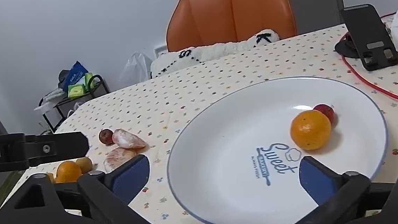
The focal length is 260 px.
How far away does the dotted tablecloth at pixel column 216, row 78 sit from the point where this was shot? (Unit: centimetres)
About 48 centimetres.
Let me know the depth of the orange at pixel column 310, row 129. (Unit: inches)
About 9 inches.
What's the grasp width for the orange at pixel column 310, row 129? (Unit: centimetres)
About 4 centimetres.
